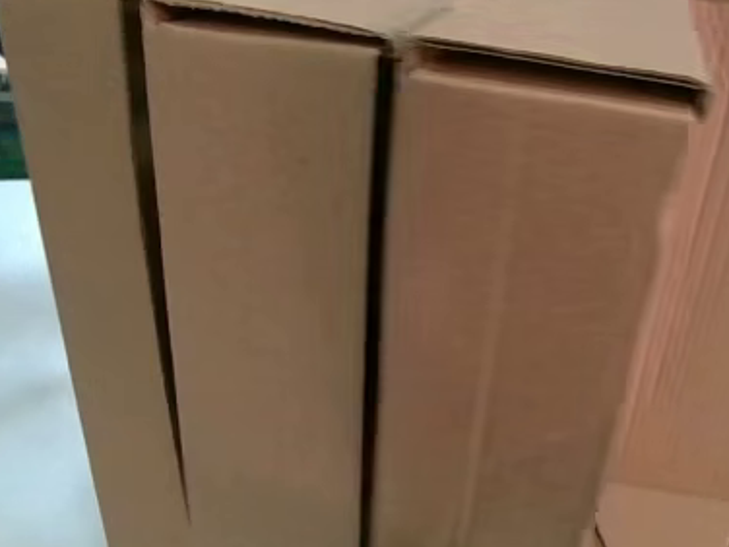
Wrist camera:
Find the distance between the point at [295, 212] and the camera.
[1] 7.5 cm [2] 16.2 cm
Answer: [2]
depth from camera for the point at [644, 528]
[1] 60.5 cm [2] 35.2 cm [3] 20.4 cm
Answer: [2]
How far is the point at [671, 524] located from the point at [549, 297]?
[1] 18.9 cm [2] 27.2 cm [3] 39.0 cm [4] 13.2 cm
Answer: [2]
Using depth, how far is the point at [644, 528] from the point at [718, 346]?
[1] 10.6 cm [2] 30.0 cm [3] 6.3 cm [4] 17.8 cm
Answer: [1]
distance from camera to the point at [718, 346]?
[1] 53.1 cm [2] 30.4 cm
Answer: [2]
